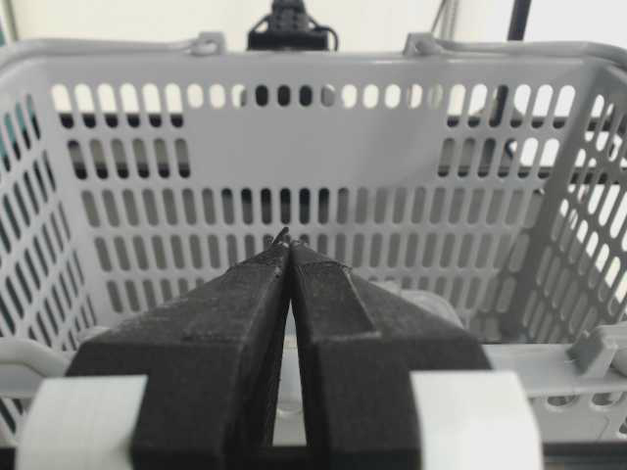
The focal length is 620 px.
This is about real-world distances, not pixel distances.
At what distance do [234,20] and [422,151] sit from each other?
60.6 centimetres

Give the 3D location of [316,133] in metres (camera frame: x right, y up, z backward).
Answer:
(0.010, 0.066, -0.423)

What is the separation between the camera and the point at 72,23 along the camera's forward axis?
3.222ft

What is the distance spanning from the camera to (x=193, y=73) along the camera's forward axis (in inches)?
14.96

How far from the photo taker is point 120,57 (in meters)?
0.37

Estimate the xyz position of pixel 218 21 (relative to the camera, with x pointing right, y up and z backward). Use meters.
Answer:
(-0.127, 0.322, -0.954)

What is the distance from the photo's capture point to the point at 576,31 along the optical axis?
0.95 m

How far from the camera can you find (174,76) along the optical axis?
381 millimetres

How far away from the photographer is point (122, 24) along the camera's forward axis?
97.5 cm

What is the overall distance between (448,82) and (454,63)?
14 mm

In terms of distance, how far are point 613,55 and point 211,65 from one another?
0.25 metres

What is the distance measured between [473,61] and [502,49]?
0.073ft

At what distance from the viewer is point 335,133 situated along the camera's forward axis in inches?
16.70

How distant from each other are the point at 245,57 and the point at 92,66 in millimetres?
92

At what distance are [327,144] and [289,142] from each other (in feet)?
0.09

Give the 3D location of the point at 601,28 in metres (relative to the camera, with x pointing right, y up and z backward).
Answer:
(0.456, 0.309, -0.946)

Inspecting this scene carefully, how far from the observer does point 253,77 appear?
38.8cm

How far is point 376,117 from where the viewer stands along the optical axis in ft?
1.37
